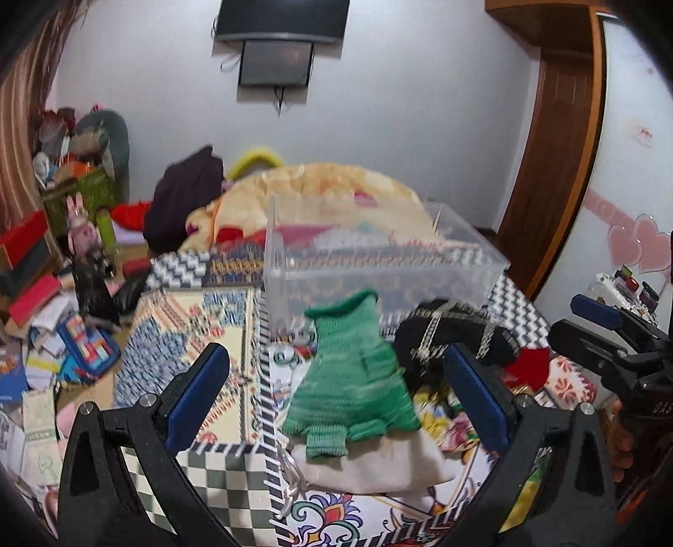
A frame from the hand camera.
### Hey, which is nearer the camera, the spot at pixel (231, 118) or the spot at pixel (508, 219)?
spot at pixel (231, 118)

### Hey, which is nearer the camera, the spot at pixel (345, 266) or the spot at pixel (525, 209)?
spot at pixel (345, 266)

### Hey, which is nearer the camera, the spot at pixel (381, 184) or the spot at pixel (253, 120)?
spot at pixel (381, 184)

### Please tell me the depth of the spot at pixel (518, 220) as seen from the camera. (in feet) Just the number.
6.2

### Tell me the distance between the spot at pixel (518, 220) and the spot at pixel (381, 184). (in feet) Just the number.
5.9

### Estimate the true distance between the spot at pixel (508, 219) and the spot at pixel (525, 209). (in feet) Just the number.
0.8

